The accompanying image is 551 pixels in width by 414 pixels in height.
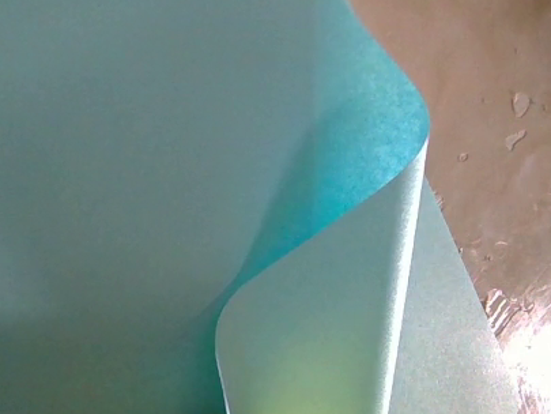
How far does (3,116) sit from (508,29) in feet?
0.433

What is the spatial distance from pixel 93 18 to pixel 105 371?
0.174ft

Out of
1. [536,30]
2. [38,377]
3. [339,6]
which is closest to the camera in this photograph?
[38,377]

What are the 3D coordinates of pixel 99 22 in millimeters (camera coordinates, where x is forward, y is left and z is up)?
(79, 26, 27)

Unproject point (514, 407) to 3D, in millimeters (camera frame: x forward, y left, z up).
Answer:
(159, -70, -59)

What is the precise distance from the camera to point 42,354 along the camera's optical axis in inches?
2.87

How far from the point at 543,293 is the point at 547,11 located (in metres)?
0.082

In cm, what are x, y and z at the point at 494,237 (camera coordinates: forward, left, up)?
(14.9, -5.8, -0.9)

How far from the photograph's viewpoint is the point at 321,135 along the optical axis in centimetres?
10.8

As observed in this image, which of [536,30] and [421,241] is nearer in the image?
[421,241]

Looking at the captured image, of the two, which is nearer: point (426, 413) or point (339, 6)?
point (339, 6)

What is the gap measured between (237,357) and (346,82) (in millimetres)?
59

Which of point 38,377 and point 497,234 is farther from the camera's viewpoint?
point 497,234

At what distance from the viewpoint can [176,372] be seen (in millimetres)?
87

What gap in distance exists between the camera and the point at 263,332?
0.321ft

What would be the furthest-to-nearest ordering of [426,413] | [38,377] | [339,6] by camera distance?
[426,413]
[339,6]
[38,377]

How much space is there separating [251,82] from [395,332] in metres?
0.065

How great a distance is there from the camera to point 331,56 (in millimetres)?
110

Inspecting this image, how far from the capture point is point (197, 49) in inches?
3.55

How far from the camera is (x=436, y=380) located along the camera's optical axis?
0.439 feet

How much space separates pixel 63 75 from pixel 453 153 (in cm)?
9.6

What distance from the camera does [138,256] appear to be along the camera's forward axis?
0.272 ft

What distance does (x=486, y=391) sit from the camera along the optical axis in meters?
0.149
